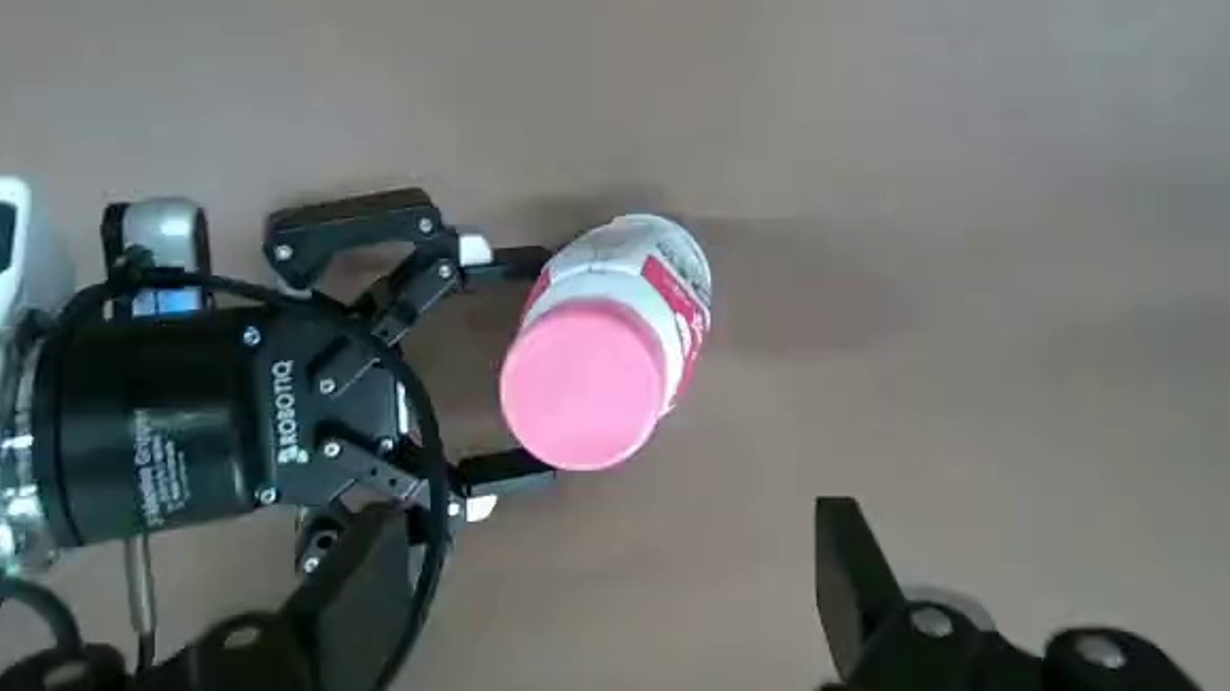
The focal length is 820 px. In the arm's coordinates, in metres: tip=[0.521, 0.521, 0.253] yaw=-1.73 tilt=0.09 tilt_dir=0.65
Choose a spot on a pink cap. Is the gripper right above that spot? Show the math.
Pink cap: at (582, 382)
Going straight down, the gripper lands at: (638, 449)
Offset right in the image ~ -0.014 m
Offset up in the image ~ 0.016 m
Image right, in the arm's axes = (cos(yaw), sin(yaw)) = (cos(-1.73), sin(-1.73)) = (-0.159, -0.987)
Image up, in the arm's axes = (-sin(yaw), cos(yaw)) = (0.987, -0.159)
Move = offset right * image right + offset up * image up = -0.014 * (-0.159, -0.987) + 0.016 * (0.987, -0.159) = (0.018, 0.011) m
New position = tip + move = (0.521, 0.521) + (0.018, 0.011) = (0.539, 0.532) m
Distance to move = sqrt(0.018**2 + 0.011**2) = 0.021 m
Lined up (within 0.02 m)? 0.021 >= 0.02, so no
